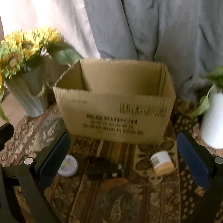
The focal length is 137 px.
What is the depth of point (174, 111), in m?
0.39
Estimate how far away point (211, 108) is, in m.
0.26
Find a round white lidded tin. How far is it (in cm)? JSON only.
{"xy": [68, 165], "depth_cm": 23.7}
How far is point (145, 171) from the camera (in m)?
0.25
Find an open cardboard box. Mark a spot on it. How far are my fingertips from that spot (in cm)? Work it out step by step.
Where the fingertips would meet: at (124, 130), depth ≈ 12.9 cm
Open cardboard box: at (114, 105), depth ≈ 23.7 cm
Forward = object depth − fingertip depth = 23.7 − 12.9 = 10.8 cm
Right of the fingertips ≈ -1.6 cm
Down from the fingertips ≈ -1.5 cm
Distance = √(forward² + right² + down²) = √(10.8² + (-1.6)² + (-1.5)²) = 11.0 cm
